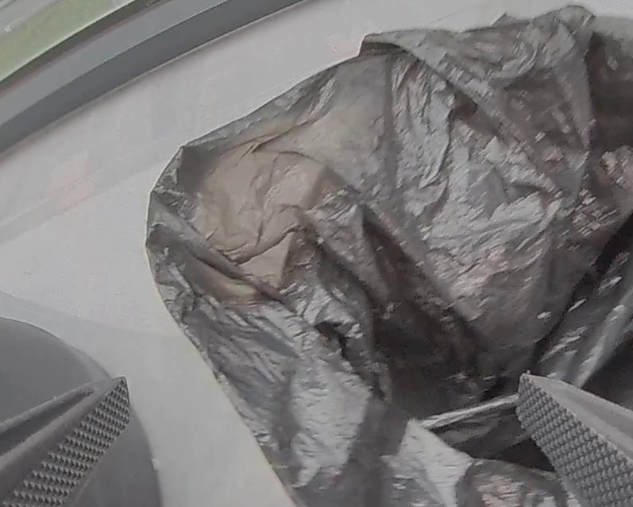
Operator: Depth order question: does point x=124, y=345 come after point x=134, y=29 going away from the camera?
Robot: No.
Operator: checking depth order, point x=135, y=110 or point x=79, y=335 nearer the camera?
Robot: Point x=79, y=335.
Operator: Give an estimate of the distance between point x=137, y=186 and point x=124, y=345.
Robot: About 6.7in.
Operator: Give an estimate of the distance between point x=135, y=110 and point x=134, y=29.
Robot: About 4.2in.
Operator: Give an estimate of the distance between point x=79, y=335 and point x=24, y=253.
Robot: About 5.5in.
Operator: From the camera, how far is point x=31, y=208?
Robot: About 17.7in.
Operator: How much distance separates the camera from point x=137, y=186?
Robot: About 16.9in.
